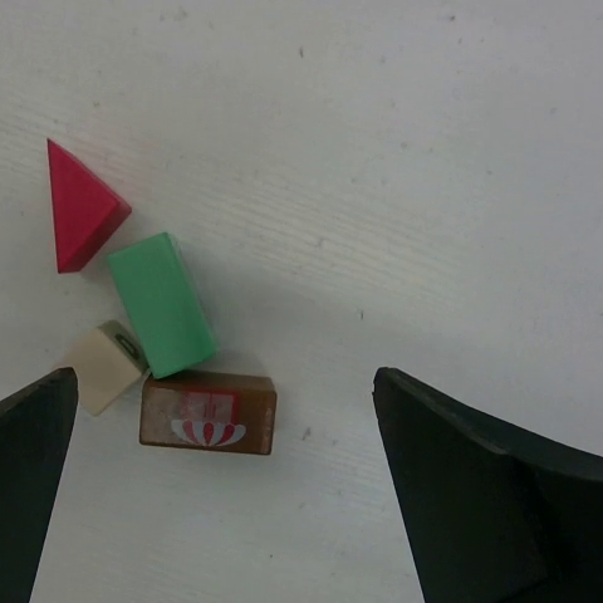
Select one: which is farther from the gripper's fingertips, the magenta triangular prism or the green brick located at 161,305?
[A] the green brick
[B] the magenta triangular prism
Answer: B
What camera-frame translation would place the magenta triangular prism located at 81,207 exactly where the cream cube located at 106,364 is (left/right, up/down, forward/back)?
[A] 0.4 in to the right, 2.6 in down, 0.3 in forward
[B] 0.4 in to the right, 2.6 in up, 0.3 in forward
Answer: A
